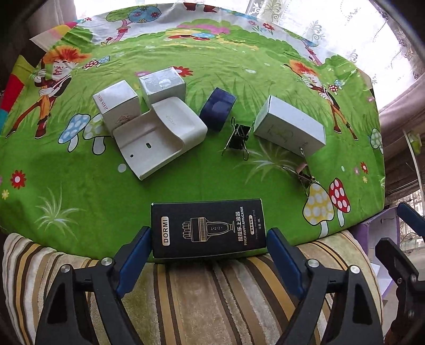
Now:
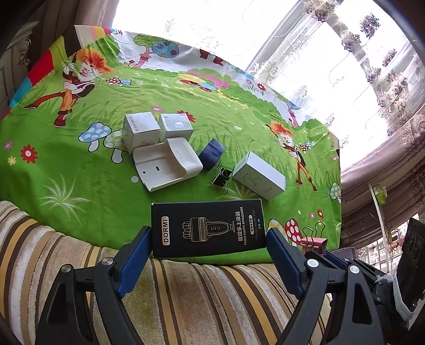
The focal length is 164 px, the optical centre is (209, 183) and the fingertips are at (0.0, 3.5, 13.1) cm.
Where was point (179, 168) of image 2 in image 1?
[174, 138]
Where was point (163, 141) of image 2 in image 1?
[149, 109]
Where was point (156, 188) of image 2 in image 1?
[148, 173]
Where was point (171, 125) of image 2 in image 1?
[154, 86]
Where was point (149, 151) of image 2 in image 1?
[134, 127]
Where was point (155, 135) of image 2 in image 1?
[135, 105]
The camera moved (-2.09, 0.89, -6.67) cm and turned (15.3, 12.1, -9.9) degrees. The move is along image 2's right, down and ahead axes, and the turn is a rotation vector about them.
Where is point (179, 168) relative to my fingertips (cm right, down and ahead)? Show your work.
Same point in image 1: (174, 138)
Lens distortion: small
Corrected for the turn = (174, 138) rotated by (-15.3, -12.1, 9.9) degrees = (143, 173)
Shift in x = 143 - 179 = -36 px
Pixels from centre = 143 - 209 = -66 px
Depth = (focal length * move right - pixels from centre * move ahead) / shift = (164 * (-2.09) - (-66) * (-6.67)) / (-36) = (-342.76 - 440.22) / (-36) = -782.98 / (-36) = 21.7 cm
Right of the camera ≈ -4.1 cm
Down from the camera ≈ -2.1 cm
From the fingertips = (right, down, depth) - fingertips = (-4.1, -2.1, 21.7) - (0.0, 3.5, 13.1) = (-4.1, -5.6, 8.6) cm
Would closing now pinch that exact spot? no
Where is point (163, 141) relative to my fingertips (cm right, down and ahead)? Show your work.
Same point in image 1: (149, 109)
Lens distortion: significant, but it mostly cancels in the depth
Corrected for the turn = (149, 109) rotated by (-15.3, -12.1, 9.9) degrees = (124, 141)
Shift in x = 124 - 163 = -39 px
Pixels from centre = 124 - 209 = -85 px
Depth = (focal length * move right - pixels from centre * move ahead) / shift = (164 * (-2.09) - (-85) * (-6.67)) / (-39) = (-342.76 - 566.95) / (-39) = -909.71 / (-39) = 23.3 cm
Right of the camera ≈ -6.8 cm
Down from the camera ≈ -6.2 cm
From the fingertips = (right, down, depth) - fingertips = (-6.8, -6.2, 23.3) - (0.0, 3.5, 13.1) = (-6.8, -9.7, 10.2) cm
Would closing now pinch that exact spot? no
